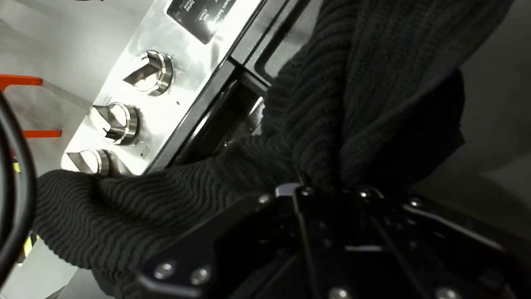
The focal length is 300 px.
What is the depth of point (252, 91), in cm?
31.5
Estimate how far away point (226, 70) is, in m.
0.31
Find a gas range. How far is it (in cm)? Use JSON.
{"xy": [177, 103], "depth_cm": 33.7}
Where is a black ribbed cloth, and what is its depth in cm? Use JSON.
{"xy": [317, 139], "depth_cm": 14.4}
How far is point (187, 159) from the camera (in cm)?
34.7
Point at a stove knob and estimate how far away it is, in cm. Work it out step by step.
Position in the image: (115, 119)
Opposite edges: (114, 103), (114, 144)
Span in the image = 144 - 103 = 41 px
Physical span ~ 5.0 cm
Distance = focal length * physical span / span in the image = 300 * 5.0 / 41 = 36.6 cm
